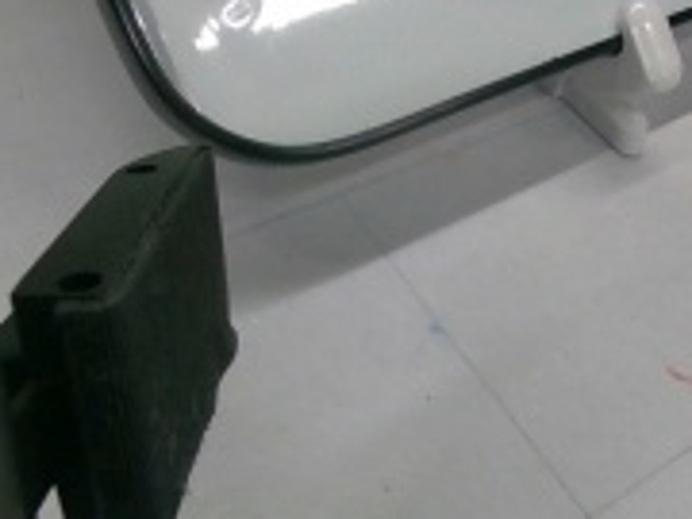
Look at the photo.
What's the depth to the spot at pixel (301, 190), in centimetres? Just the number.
20.0
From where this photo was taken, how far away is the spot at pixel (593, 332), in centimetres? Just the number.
18.0
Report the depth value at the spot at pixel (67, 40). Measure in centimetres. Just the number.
22.8
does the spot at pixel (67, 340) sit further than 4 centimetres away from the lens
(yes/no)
Yes
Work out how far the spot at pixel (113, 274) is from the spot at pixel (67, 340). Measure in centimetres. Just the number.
0.8
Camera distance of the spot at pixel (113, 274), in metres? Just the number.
0.082
